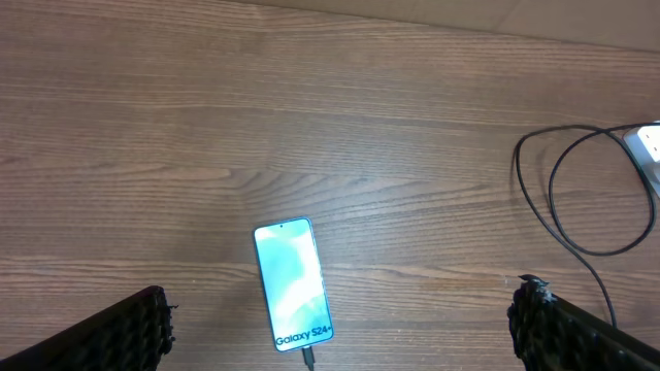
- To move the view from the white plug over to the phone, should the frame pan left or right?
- left
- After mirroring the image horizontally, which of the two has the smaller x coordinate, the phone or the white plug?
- the white plug
